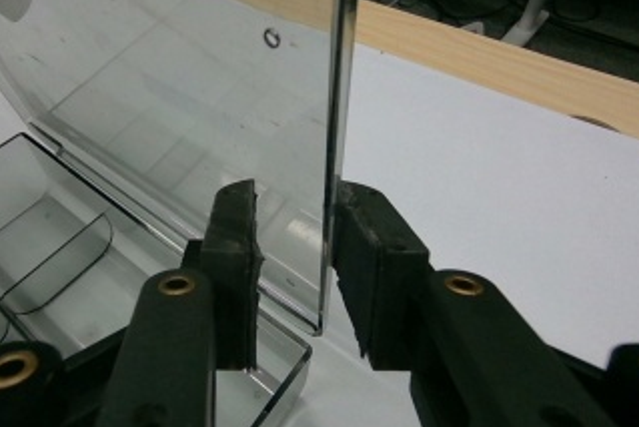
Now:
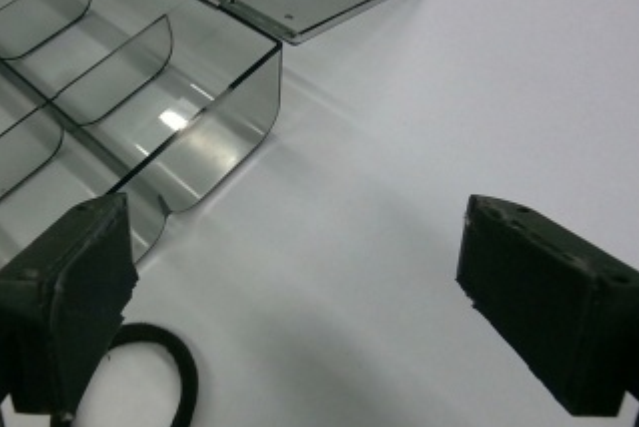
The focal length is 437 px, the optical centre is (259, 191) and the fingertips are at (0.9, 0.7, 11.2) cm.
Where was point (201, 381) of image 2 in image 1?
out of view
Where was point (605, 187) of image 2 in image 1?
out of view
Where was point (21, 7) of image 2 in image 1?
[53, 262]
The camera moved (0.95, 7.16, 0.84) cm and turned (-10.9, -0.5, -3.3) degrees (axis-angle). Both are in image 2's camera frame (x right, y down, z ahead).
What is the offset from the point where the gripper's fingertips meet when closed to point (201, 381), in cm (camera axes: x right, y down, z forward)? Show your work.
Match in image 1: out of view, so can't triangulate
Depth ≈ 13.6 cm
Right of the camera = (x − centre x) × depth / focal length = (201 − 259) × 13.6 / 437 = -1.8 cm
Down from the camera = (y − centre y) × depth / focal length = (381 − 191) × 13.6 / 437 = 5.9 cm
Offset = (right, down, depth) − fingertips = (-1.8, 5.9, 13.6) − (0.9, 0.7, 11.2) = (-2.7, 5.2, 2.4) cm
Between the fingers? no
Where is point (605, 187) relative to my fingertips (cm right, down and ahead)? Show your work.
Match in image 1: out of view, so can't triangulate
Depth ≈ 16.2 cm
Right of the camera ≈ 13.0 cm
Down from the camera ≈ -0.2 cm
Offset = (right, down, depth) − fingertips = (13.0, -0.2, 16.2) − (0.9, 0.7, 11.2) = (12.1, -0.9, 5.0) cm
Between the fingers? no
